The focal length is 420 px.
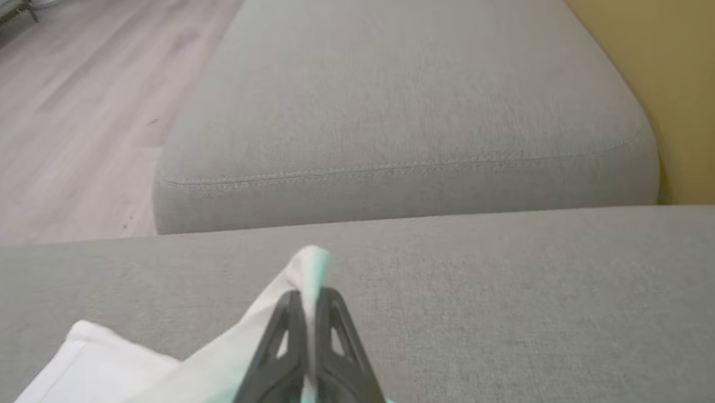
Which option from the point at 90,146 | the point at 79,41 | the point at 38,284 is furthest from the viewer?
the point at 79,41

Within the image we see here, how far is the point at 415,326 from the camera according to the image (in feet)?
0.802

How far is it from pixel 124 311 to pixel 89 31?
2390 millimetres

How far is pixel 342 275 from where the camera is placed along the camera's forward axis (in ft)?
0.925

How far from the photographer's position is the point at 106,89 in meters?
1.549

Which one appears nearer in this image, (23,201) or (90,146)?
(23,201)

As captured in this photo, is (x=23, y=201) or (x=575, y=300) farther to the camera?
(x=23, y=201)

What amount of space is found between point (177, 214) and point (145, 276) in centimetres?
18.5

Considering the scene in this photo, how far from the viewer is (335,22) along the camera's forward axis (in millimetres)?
645

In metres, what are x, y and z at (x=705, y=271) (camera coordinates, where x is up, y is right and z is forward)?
(-0.043, 0.207, 0.269)

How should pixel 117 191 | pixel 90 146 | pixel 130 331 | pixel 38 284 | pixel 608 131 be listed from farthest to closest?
pixel 90 146, pixel 117 191, pixel 608 131, pixel 38 284, pixel 130 331

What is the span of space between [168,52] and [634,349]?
187.3 cm

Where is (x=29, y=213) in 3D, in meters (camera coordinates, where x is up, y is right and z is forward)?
(-0.023, -0.870, 1.025)

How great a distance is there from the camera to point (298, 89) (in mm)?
523

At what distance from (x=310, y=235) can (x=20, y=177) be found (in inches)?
50.87

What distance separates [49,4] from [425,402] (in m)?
3.471

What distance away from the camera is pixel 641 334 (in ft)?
0.765

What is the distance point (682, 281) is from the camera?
264 mm

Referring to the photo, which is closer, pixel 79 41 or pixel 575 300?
pixel 575 300

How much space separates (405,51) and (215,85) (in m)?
0.250

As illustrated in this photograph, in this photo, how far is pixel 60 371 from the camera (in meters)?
0.231

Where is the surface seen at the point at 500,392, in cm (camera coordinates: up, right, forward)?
(-9.6, 7.2, 20.9)

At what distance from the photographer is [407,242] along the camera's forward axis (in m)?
0.310
